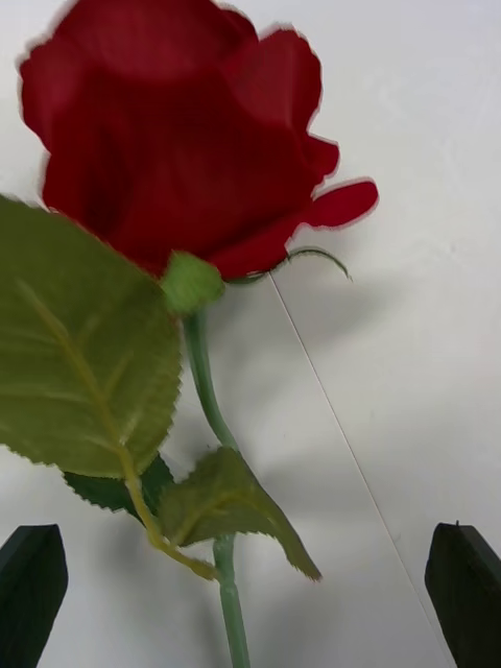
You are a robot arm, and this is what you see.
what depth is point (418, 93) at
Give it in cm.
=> 16.5 cm.
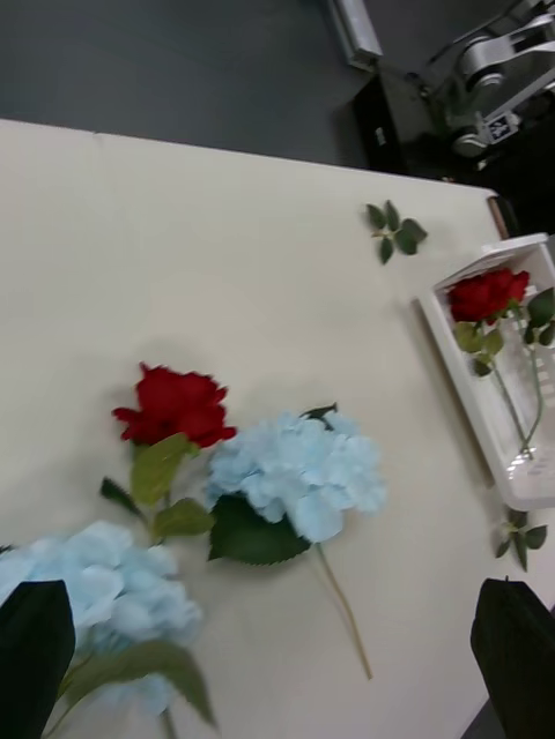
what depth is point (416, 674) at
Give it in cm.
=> 49.5 cm.
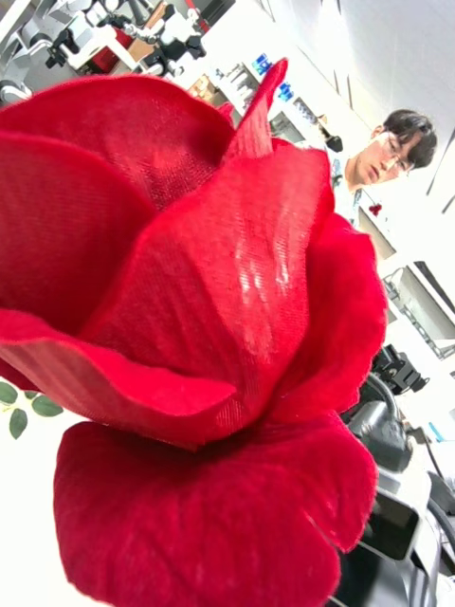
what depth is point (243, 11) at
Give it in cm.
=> 523.2 cm.
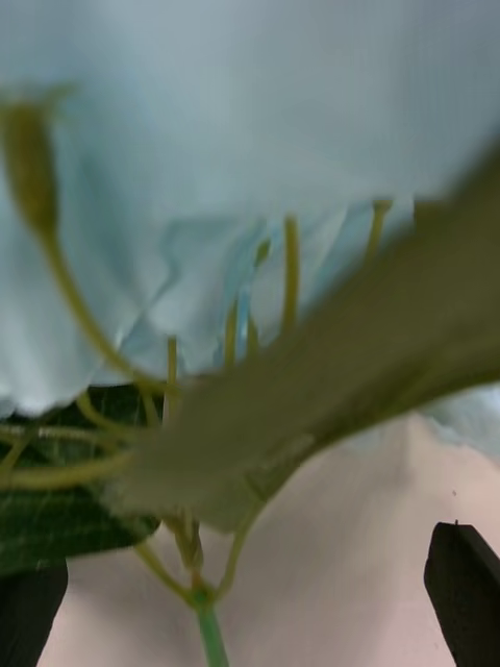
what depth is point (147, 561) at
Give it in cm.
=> 11.4 cm.
